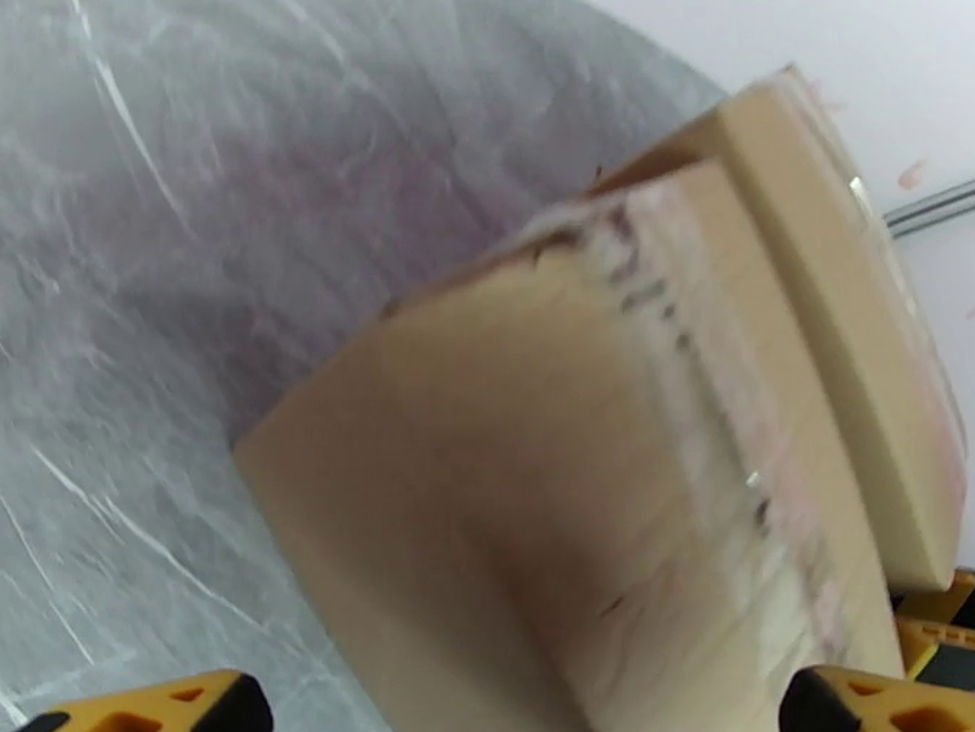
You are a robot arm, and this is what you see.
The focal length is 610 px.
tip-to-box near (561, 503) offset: right 0.00 meters, up 0.02 meters, forward 0.03 meters
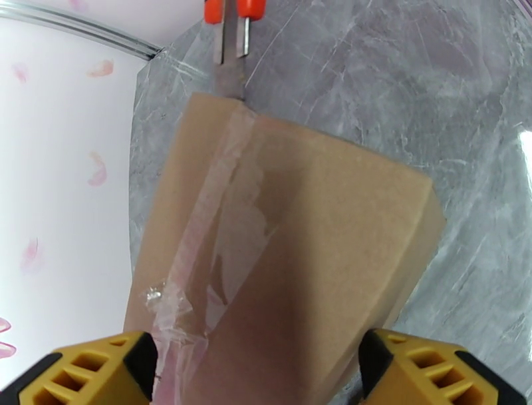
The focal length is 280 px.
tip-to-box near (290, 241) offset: right 0.01 meters, up 0.03 meters, forward 0.03 meters
